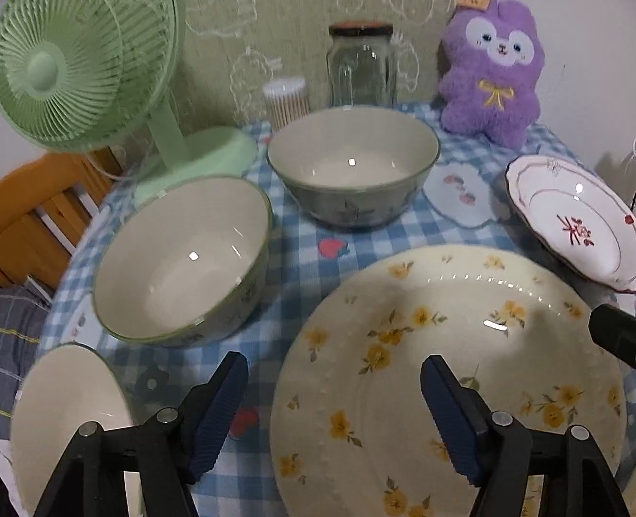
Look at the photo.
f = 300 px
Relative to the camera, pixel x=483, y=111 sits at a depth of 28.1 cm.
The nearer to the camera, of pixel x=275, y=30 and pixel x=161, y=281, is pixel x=161, y=281.
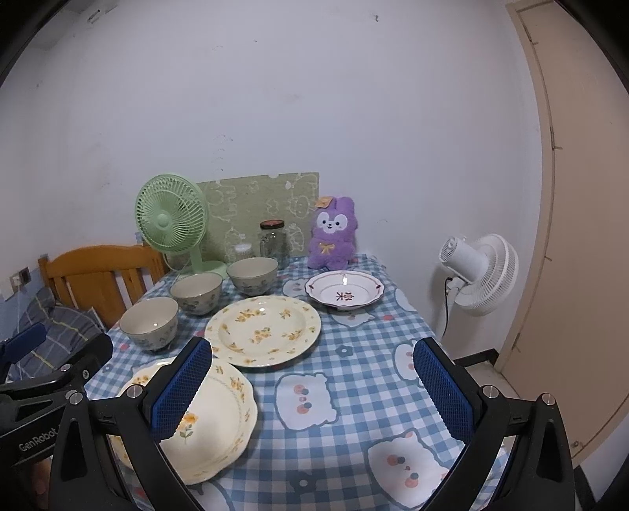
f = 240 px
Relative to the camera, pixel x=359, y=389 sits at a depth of 30.6 cm.
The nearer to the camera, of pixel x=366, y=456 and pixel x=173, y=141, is pixel x=366, y=456.
